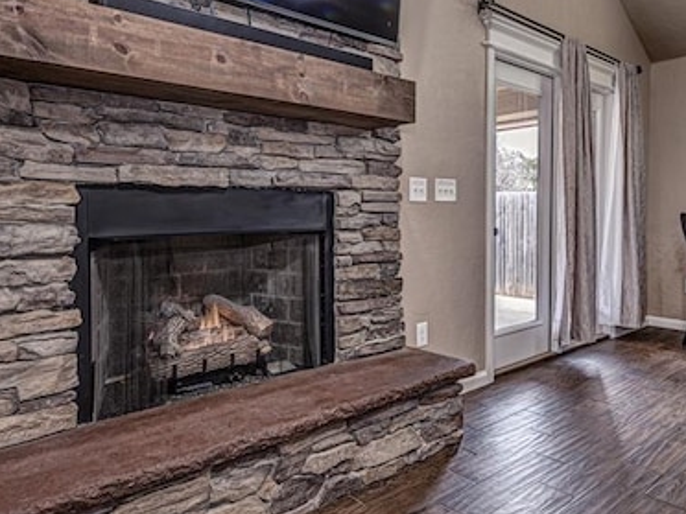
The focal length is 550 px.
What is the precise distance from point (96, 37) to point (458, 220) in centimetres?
204

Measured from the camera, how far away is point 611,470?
7.22 ft

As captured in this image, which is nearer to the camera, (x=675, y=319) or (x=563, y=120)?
(x=563, y=120)

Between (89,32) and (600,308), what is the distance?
4102 mm

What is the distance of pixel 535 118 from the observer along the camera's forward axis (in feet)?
12.0

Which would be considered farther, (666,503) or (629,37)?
(629,37)

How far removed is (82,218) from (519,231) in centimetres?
274

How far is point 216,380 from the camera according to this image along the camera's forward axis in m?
2.44

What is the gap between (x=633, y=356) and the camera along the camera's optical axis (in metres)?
3.83

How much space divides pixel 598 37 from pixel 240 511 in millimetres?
4005

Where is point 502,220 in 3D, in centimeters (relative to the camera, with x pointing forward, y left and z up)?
(356, -107, 25)

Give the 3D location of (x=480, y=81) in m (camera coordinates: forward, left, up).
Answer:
(3.12, -0.82, 1.04)

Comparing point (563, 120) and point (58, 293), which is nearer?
point (58, 293)

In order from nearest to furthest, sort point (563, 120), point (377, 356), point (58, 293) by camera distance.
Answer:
point (58, 293) → point (377, 356) → point (563, 120)

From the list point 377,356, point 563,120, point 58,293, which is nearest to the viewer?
point 58,293

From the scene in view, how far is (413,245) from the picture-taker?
2875mm

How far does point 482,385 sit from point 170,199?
2.11 metres

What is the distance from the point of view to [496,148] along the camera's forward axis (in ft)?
11.1

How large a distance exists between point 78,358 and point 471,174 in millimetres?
2161

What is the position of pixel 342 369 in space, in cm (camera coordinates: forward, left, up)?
(245, -1, -48)

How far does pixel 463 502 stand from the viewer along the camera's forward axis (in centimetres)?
202

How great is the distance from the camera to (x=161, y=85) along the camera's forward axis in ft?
5.86

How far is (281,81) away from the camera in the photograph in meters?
1.99
